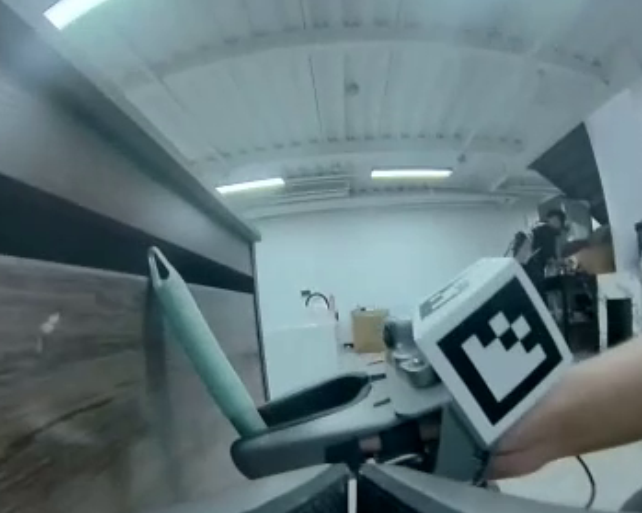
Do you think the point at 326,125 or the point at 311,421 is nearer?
the point at 311,421

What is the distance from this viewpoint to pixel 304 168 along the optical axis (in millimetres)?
4436

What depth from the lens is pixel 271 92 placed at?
288.3 cm

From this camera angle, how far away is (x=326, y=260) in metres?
5.103

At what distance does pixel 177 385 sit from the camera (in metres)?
0.171

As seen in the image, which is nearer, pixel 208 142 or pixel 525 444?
pixel 525 444

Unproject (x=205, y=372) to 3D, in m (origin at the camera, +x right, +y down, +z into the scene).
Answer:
(-0.074, 0.069, 0.158)

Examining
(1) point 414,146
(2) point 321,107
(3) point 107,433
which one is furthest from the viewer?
(1) point 414,146

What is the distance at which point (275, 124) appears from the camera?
3.404 meters

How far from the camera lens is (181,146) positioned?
3.547m

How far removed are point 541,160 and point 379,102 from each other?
267.1 centimetres

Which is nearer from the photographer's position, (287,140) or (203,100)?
(203,100)

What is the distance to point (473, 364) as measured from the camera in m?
0.104

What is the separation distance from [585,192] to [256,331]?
206.64 inches

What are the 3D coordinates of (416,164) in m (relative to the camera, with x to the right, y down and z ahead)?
(1.472, -1.504, 4.293)

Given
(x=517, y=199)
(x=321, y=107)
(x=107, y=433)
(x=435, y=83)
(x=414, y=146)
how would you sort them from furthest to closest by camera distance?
1. (x=517, y=199)
2. (x=414, y=146)
3. (x=321, y=107)
4. (x=435, y=83)
5. (x=107, y=433)

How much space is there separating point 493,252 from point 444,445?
571.9 cm

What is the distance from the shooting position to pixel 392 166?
14.417ft

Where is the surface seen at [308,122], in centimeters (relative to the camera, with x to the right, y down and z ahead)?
(-17.4, -166.8, 343.2)

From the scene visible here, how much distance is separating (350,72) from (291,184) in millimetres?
2220

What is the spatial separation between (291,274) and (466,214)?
11.573ft

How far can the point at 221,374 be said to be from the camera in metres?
0.159

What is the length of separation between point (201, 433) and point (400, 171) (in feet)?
13.805
